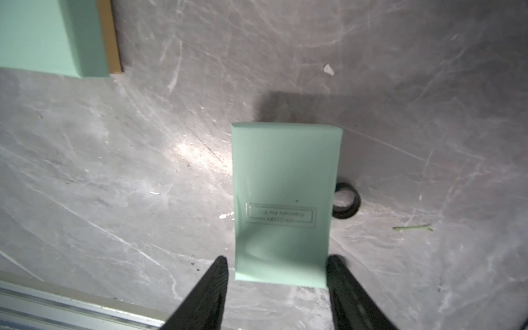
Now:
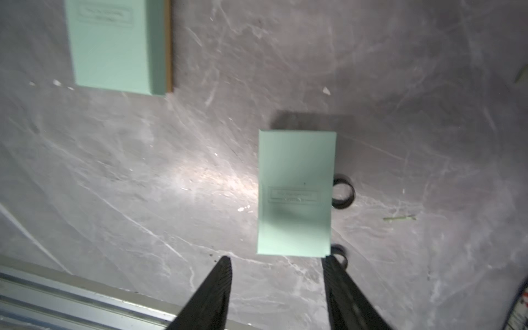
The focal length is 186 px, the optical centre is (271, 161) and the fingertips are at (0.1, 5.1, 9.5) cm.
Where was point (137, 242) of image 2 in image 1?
[108, 250]
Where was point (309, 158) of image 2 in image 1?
[302, 167]
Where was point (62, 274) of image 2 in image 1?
[32, 280]
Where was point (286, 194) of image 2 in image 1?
[270, 213]
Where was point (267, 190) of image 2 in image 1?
[245, 207]
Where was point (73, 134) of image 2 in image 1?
[8, 128]
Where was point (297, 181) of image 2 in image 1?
[285, 196]
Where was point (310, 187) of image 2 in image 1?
[303, 205]
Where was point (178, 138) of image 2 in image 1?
[138, 133]
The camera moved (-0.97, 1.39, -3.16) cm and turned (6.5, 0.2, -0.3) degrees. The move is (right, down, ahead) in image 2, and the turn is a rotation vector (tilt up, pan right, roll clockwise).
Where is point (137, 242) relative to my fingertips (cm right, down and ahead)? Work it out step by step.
Same point in image 1: (108, 250)
Lens distortion: small
With the camera's turn undone = (108, 250) rotated by (-6.5, -0.2, 0.3) degrees = (96, 277)
Disparity in x = 96 - 137 = -41 px
Pixels from centre = 96 - 271 = -175 px
Depth = (focal length × move right - pixels from centre × move ahead) / disparity = (186 × (-0.97) - (-175) × (-3.16)) / (-41) = (-180.42 - 553) / (-41) = -733.42 / (-41) = 17.9 cm
Right of the camera ≈ -13.0 cm
Down from the camera ≈ 7.3 cm
Offset = (right, down, depth) - fingertips = (-13.0, 7.3, 17.9) - (0.1, 5.1, 9.5) = (-13.1, 2.2, 8.4) cm
Between the fingers? no
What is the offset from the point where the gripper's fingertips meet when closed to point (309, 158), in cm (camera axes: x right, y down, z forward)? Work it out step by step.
Same point in image 1: (302, 167)
Lens distortion: small
With the camera's turn undone = (302, 167) rotated by (-6.5, -0.2, 0.3) degrees = (302, 188)
Disparity in y = 188 - 158 = 30 px
Pixels from centre = 188 - 161 = 27 px
Depth = (focal length × move down - pixels from centre × move ahead) / disparity = (186 × 1.39 - 27 × (-3.16)) / 30 = (258.54 - (-85.32)) / 30 = 343.86 / 30 = 11.5 cm
Right of the camera = (x - centre x) × depth / focal length = (309 - 271) × 11.5 / 186 = 2.3 cm
Down from the camera = (y - centre y) × depth / focal length = (158 - 161) × 11.5 / 186 = -0.2 cm
Offset = (right, down, depth) - fingertips = (2.3, -0.2, 11.5) - (0.1, 5.1, 9.5) = (2.2, -5.3, 2.0) cm
Between the fingers? no
